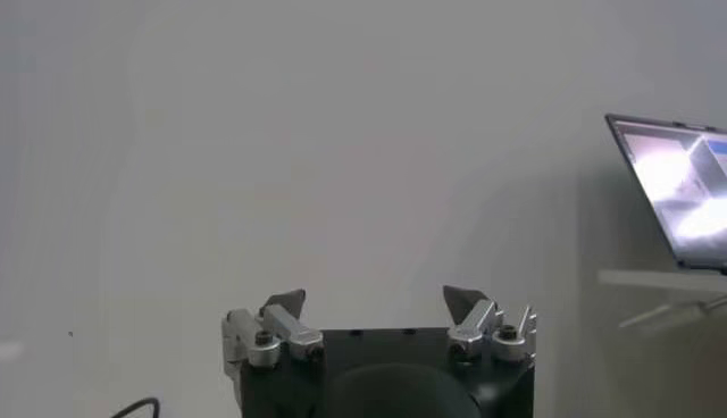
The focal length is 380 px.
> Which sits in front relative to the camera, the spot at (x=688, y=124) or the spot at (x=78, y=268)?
The spot at (x=78, y=268).
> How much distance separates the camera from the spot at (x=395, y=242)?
22.5 in.
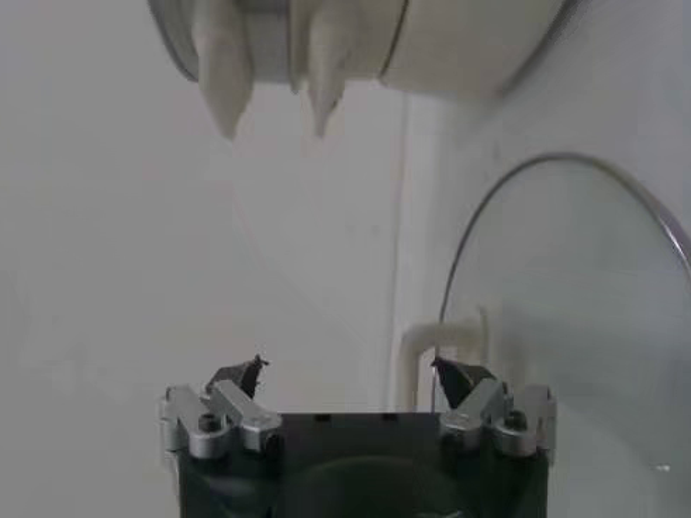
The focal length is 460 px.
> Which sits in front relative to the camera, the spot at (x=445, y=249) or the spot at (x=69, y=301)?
The spot at (x=445, y=249).
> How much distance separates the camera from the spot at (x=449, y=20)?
10.4 in.
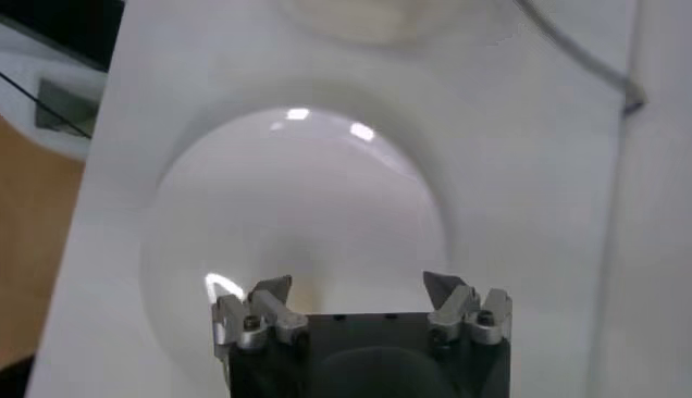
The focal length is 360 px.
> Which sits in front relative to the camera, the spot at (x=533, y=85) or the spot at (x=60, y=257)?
The spot at (x=533, y=85).
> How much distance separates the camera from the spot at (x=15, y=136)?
43.6 in.
